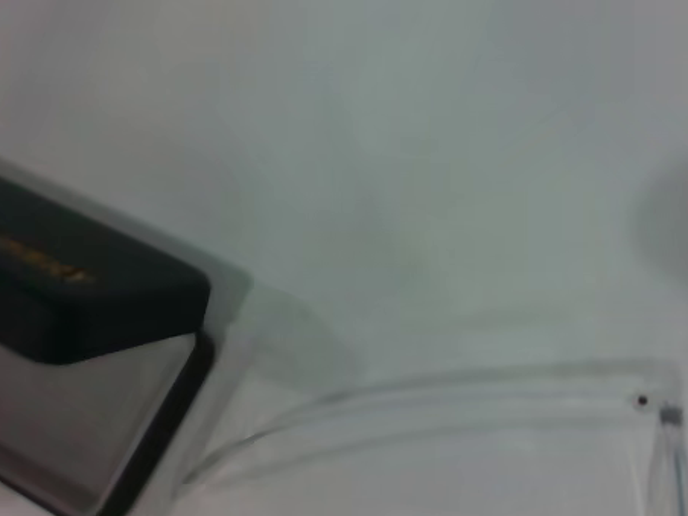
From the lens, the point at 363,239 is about 300 mm away.
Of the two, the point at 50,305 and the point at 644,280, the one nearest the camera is the point at 50,305.
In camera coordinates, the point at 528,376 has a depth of 270 mm.
